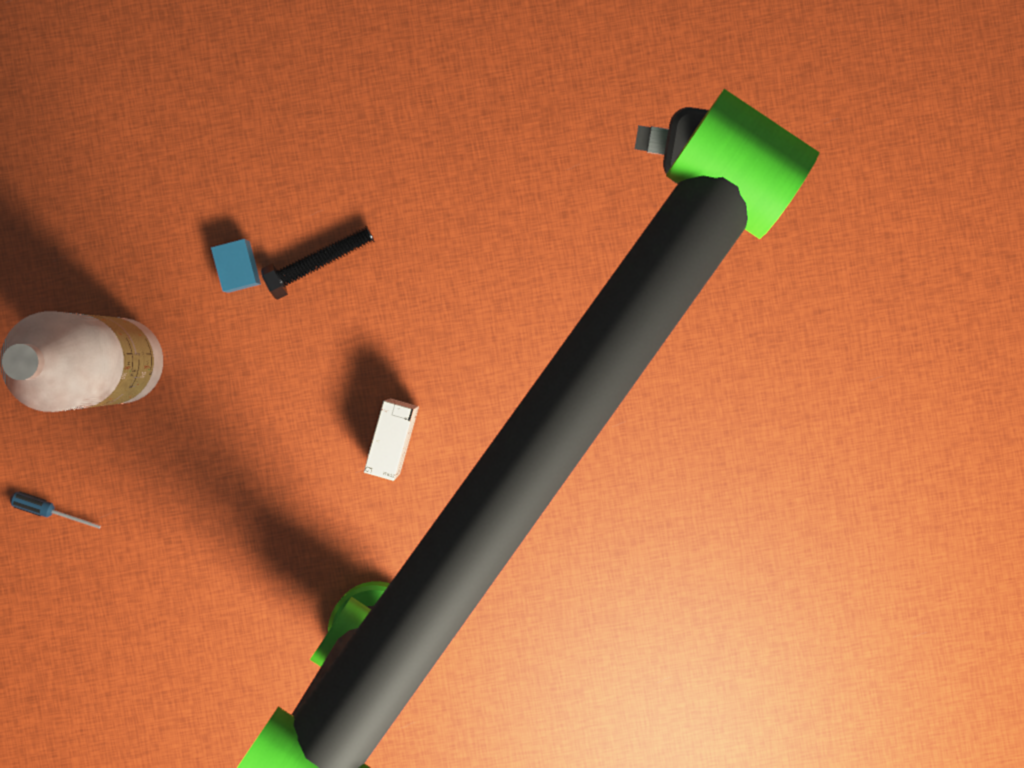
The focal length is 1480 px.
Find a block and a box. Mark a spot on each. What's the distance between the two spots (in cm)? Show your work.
Block: pixel (236, 265), depth ≈ 149.4 cm
Box: pixel (391, 439), depth ≈ 144.6 cm
Difference in the image plane ≈ 23.7 cm
Depth difference = 149.4 − 144.6 = 4.8 cm
Straight-line distance = √(difference in the image plane² + depth difference²) = √(23.7² + 4.8²) = 24.2 cm
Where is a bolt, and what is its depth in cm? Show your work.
Position in the image: (312, 262)
Edges: (266, 285), (370, 233)
Span in pixels = √((370 − 266)² + (285 − 233)²) = 116 px
Physical span ≈ 11.7 cm
Distance from the camera = focal length × physical span ÷ span in pixels = 1480 × 11.7 ÷ 116 = 149.3 cm
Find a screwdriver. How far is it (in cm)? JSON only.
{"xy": [41, 507], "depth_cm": 151.3}
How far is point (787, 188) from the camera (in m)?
0.975
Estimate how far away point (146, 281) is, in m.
1.525
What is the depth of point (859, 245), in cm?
152.4
